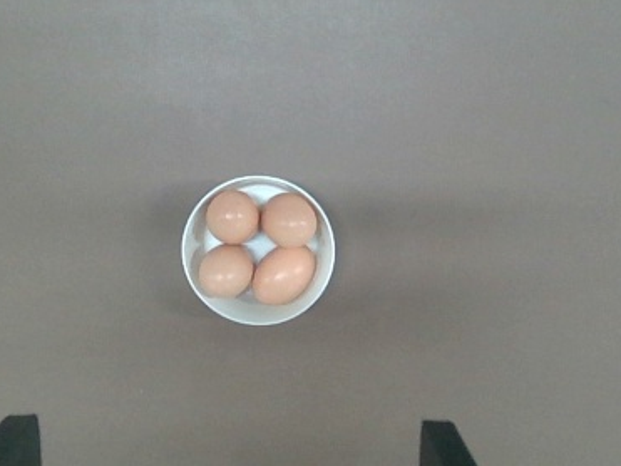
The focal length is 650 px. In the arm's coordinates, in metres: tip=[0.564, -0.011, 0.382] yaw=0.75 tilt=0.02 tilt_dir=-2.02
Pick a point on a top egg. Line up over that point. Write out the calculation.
Top egg: at (287, 222)
Spot straight below the gripper: (270, 223)
Offset right in the picture: about 0.012 m
Offset up in the picture: about 0.001 m
Picture right, in the arm's axes = (cos(yaw), sin(yaw)) = (cos(0.75), sin(0.75)) = (0.732, 0.682)
Picture up, in the arm's axes = (-sin(yaw), cos(yaw)) = (-0.682, 0.732)
Move = offset right * picture right + offset up * picture up = 0.012 * (0.732, 0.682) + 0.001 * (-0.682, 0.732) = (0.008, 0.009) m
New position = tip + move = (0.564, -0.011) + (0.008, 0.009) = (0.572, -0.002) m
Length of the move = sqrt(0.008^2 + 0.009^2) = 0.012 m
Lined up before moving (within 0.02 m)? 0.012 < 0.02, so yes
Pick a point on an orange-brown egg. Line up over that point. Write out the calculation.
Orange-brown egg: at (225, 277)
Spot straight below the gripper: (270, 223)
Offset right in the picture: about -0.035 m
Offset up in the picture: about -0.041 m
Picture right, in the arm's axes = (cos(yaw), sin(yaw)) = (cos(0.75), sin(0.75)) = (0.732, 0.682)
Picture up, in the arm's axes = (-sin(yaw), cos(yaw)) = (-0.682, 0.732)
Move = offset right * picture right + offset up * picture up = -0.035 * (0.732, 0.682) + (-0.041) * (-0.682, 0.732) = (0.002, -0.054) m
New position = tip + move = (0.564, -0.011) + (0.002, -0.054) = (0.566, -0.065) m
Length of the move = sqrt(0.002^2 + (-0.054)^2) = 0.054 m
Lined up before moving (within 0.02 m)? 0.054 >= 0.02, so no
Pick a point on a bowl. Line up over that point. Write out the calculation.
Bowl: at (246, 310)
Spot straight below the gripper: (270, 223)
Offset right in the picture: about -0.020 m
Offset up in the picture: about -0.071 m
Picture right, in the arm's axes = (cos(yaw), sin(yaw)) = (cos(0.75), sin(0.75)) = (0.732, 0.682)
Picture up, in the arm's axes = (-sin(yaw), cos(yaw)) = (-0.682, 0.732)
Move = offset right * picture right + offset up * picture up = -0.020 * (0.732, 0.682) + (-0.071) * (-0.682, 0.732) = (0.034, -0.066) m
New position = tip + move = (0.564, -0.011) + (0.034, -0.066) = (0.598, -0.077) m
Length of the move = sqrt(0.034^2 + (-0.066)^2) = 0.074 m
Lined up before moving (within 0.02 m)? 0.074 >= 0.02, so no
